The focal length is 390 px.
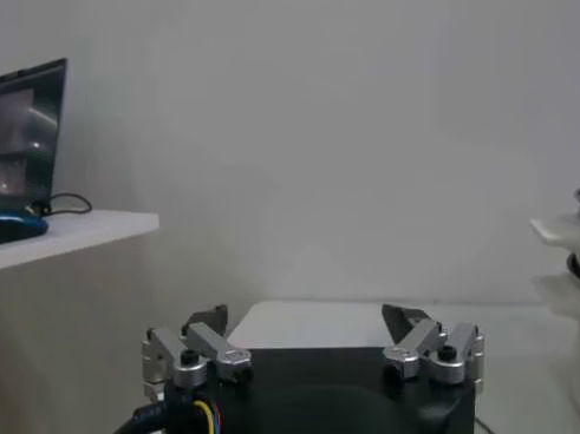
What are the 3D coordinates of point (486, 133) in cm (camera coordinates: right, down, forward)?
(31.1, -13.2, 61.7)

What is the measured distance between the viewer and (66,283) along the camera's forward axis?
875 millimetres

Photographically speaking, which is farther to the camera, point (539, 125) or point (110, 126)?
point (110, 126)

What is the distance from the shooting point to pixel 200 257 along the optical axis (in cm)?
78.1

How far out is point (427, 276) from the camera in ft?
2.236

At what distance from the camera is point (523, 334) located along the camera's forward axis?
0.553 meters

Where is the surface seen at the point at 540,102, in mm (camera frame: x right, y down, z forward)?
(381, -175, 591)

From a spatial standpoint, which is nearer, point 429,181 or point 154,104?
point 429,181

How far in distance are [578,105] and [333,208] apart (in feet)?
1.317

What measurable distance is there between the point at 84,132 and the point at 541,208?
2.817ft

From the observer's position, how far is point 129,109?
759 mm

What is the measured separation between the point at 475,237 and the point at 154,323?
0.665m

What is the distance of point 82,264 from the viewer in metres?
0.856

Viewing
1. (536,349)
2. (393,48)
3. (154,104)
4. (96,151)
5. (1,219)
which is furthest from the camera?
(96,151)

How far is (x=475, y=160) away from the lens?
2.062 ft

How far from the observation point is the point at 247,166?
722 mm

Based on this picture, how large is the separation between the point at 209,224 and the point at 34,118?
1.163 feet

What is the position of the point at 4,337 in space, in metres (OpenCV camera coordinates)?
(-0.718, 0.304, 0.954)

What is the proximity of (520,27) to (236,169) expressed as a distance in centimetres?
50.6

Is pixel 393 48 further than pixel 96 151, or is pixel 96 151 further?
pixel 96 151

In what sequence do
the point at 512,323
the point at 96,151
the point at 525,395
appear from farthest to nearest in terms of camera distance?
the point at 96,151
the point at 512,323
the point at 525,395

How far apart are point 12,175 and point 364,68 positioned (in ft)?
2.118

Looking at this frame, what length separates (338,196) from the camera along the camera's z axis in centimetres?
69.2
